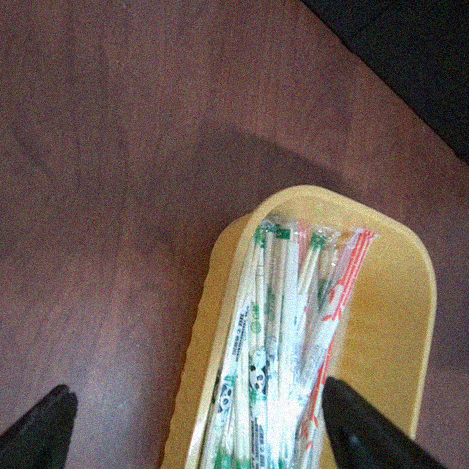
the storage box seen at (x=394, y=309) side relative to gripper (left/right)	right
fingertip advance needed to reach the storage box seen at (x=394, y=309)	3.9 in
